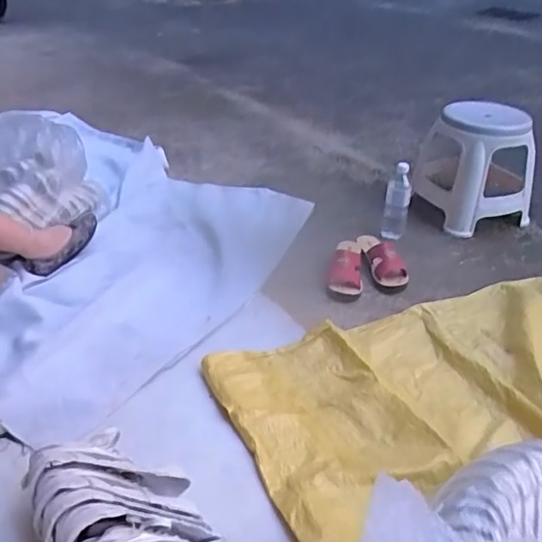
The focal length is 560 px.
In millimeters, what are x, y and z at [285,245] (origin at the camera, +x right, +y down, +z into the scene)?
(36, -65, 1448)

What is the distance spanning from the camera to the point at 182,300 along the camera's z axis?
4.168 ft

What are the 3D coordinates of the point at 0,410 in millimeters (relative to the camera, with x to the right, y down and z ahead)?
(-495, 255, 1033)

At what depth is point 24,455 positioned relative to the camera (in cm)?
97.4

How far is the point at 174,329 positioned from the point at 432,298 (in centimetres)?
62.6

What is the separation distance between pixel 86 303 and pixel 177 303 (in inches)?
8.44

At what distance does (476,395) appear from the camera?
43.15 inches

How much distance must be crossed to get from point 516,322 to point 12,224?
118.2cm

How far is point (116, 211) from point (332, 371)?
0.797 m

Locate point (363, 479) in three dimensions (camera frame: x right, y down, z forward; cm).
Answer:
(14.8, 33.6, 90.9)

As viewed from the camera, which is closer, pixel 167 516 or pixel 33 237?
pixel 167 516

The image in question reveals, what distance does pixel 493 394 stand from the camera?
3.594ft

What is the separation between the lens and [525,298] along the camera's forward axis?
4.370 ft

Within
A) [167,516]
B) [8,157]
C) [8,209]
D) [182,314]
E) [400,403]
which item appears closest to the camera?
[167,516]

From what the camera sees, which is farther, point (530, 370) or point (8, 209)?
point (8, 209)

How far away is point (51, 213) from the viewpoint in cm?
146.6

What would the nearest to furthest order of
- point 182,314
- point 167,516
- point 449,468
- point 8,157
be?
point 167,516 → point 449,468 → point 182,314 → point 8,157

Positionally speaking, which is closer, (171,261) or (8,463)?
(8,463)

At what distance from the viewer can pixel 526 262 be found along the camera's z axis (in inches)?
59.95

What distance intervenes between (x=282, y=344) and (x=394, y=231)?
55.9cm

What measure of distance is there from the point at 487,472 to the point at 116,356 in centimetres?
71.3

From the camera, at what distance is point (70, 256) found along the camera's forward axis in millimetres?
1423

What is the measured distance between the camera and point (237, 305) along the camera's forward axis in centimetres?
127.8
